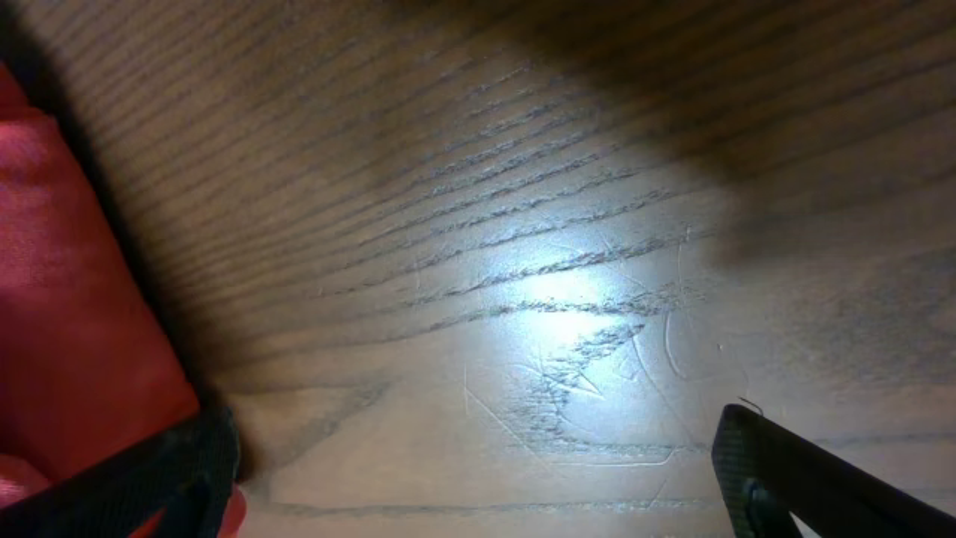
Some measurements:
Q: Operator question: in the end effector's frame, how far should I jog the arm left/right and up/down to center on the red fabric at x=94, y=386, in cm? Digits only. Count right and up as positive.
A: (-12, -3)
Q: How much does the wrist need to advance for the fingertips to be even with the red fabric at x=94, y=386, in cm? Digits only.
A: 5
